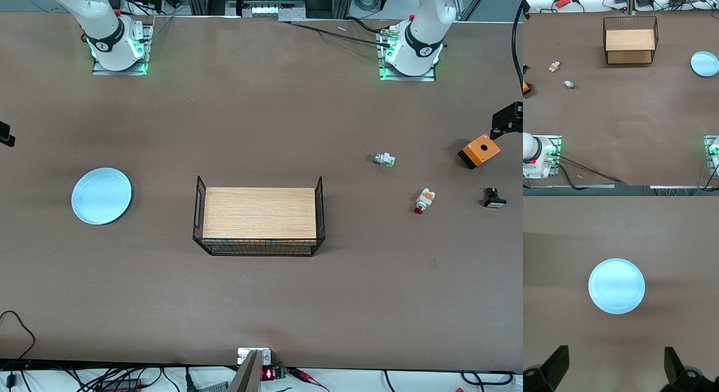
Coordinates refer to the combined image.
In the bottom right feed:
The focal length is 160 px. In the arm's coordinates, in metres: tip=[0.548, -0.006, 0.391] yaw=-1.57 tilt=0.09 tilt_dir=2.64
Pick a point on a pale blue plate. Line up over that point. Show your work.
Pale blue plate: pixel (616, 285)
Spot straight below the gripper: (629, 286)
Offset right in the image ≈ -0.045 m
Offset up in the image ≈ 0.000 m
Image right, in the arm's axes = (cos(yaw), sin(yaw)) = (cos(-1.57), sin(-1.57)) = (0.001, -1.000)
Image up, in the arm's axes = (-sin(yaw), cos(yaw)) = (1.000, 0.001)
Move = offset right × image right + offset up × image up = -0.045 × (0.001, -1.000) + 0.000 × (1.000, 0.001) = (0.000, 0.045) m
New position = tip + move = (0.548, -0.006) + (0.000, 0.045) = (0.548, 0.039) m
Length of the move = √(0.000² + 0.045²) = 0.045 m
Already lined up (within 0.02 m)? 0.045 ≥ 0.02, so no
